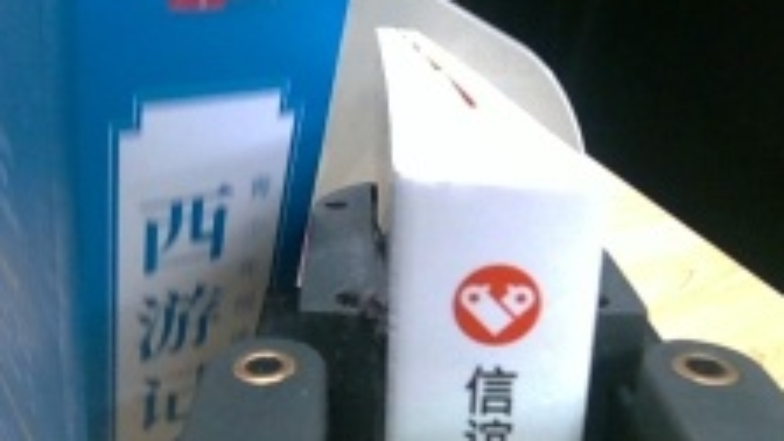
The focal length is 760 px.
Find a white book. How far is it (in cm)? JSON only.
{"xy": [495, 197], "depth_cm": 6.5}
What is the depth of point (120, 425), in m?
0.104
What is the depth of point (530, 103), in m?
0.201
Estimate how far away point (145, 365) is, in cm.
10.1
